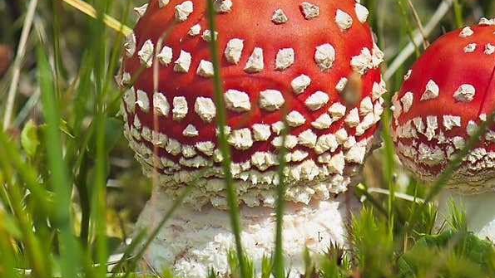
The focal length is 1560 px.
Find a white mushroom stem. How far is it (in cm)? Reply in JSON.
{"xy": [259, 235], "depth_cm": 35.8}
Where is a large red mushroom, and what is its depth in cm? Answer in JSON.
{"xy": [264, 105], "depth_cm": 34.1}
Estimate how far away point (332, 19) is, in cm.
35.3
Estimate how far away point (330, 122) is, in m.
0.34
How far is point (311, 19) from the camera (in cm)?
35.0
